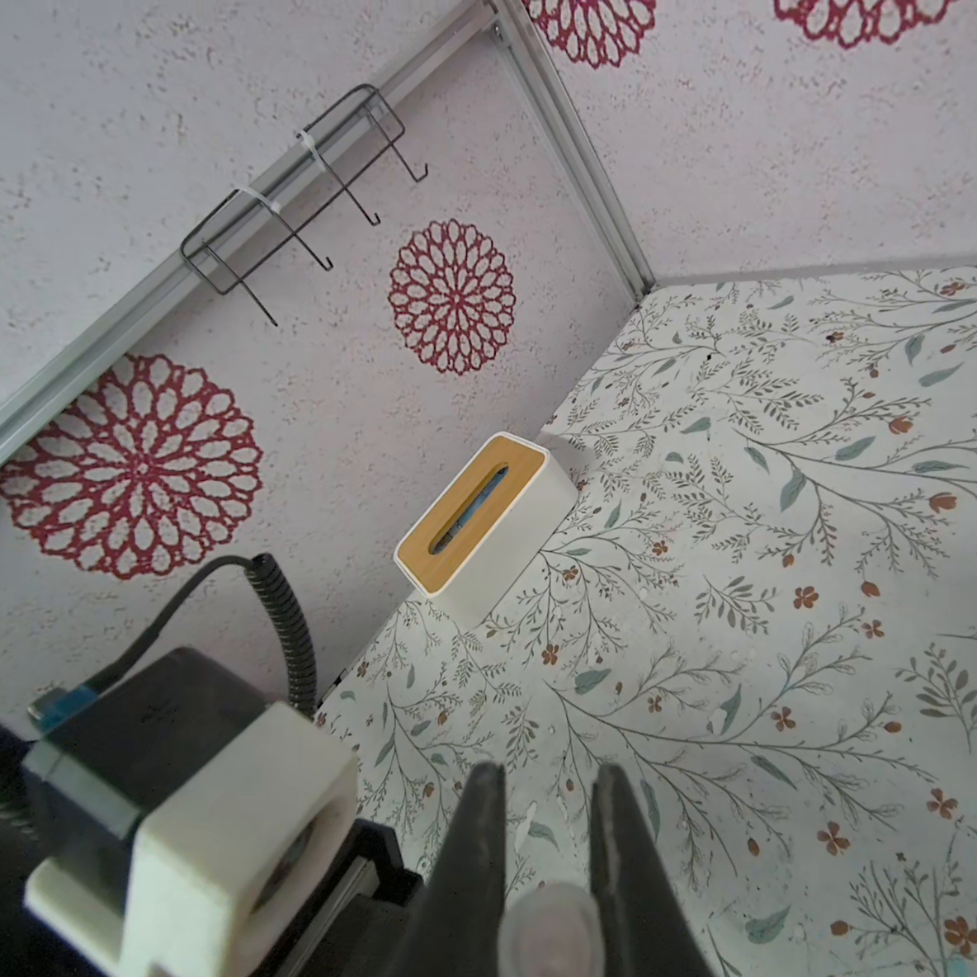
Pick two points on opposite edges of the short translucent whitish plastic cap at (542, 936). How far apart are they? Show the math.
Physical span: about 1.1 cm
Edge pixels: (498, 936), (601, 936)
Span in pixels = 601 - 498 = 103 px
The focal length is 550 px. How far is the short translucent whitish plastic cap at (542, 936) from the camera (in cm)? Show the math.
Depth = focal length * physical span / span in pixels = 550 * 1.1 / 103 = 5.9 cm
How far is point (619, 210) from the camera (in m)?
0.762
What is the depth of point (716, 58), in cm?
53.3
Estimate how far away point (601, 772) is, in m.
0.085
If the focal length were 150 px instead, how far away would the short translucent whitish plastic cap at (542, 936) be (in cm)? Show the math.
Depth = focal length * physical span / span in pixels = 150 * 1.1 / 103 = 1.6 cm
